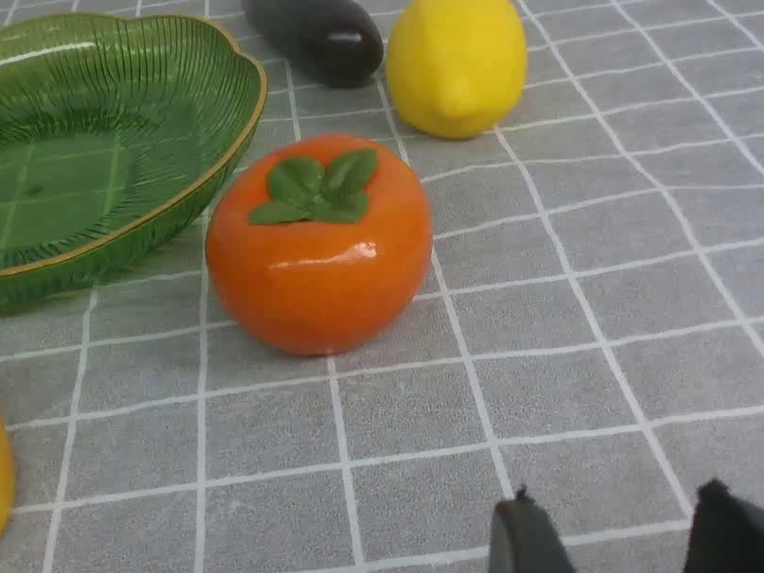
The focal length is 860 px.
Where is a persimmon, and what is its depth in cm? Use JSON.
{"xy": [318, 246], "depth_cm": 28.1}
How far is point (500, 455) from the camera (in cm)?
27.3
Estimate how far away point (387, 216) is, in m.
0.287
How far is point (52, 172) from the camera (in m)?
0.445
